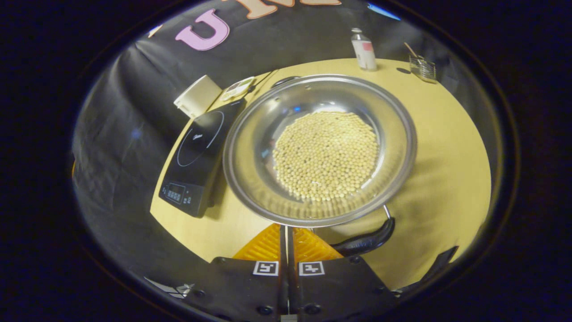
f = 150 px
The real-world distance between the spot at (203, 96) and the spot at (264, 272) is approximately 728 millimeters.
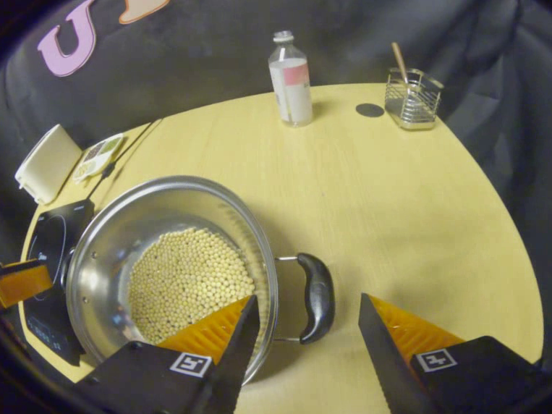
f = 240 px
The real-world distance between the spot at (358, 47) and the spot at (211, 289) is approximately 590 millimeters.
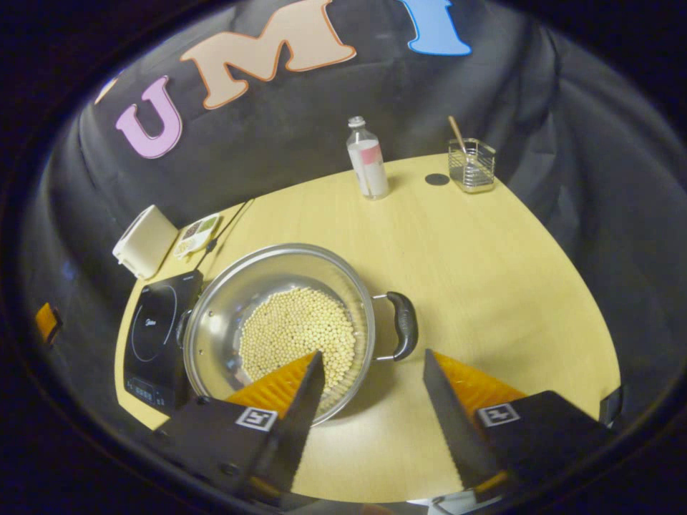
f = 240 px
The real-world distance between the spot at (294, 396) and the spot at (307, 121) is approximately 594 millimeters.
